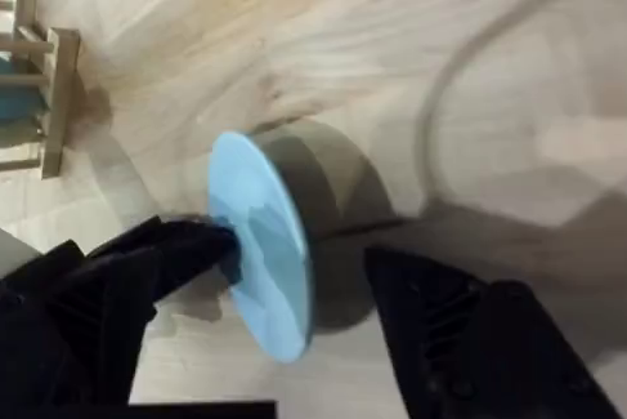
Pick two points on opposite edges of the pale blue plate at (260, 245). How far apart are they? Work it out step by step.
Physical size: about 10.8 cm
Edge pixels: (232, 132), (296, 359)
Size in pixels = sqrt((296 - 232)^2 + (359 - 132)^2) = 236 px
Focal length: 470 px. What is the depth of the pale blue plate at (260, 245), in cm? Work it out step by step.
Depth = focal length * physical size / size in pixels = 470 * 10.8 / 236 = 21.5 cm
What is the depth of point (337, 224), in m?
0.230
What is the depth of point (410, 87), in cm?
19.4
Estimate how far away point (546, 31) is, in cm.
16.0
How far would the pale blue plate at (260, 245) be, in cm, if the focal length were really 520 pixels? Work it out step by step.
Depth = focal length * physical size / size in pixels = 520 * 10.8 / 236 = 23.8 cm
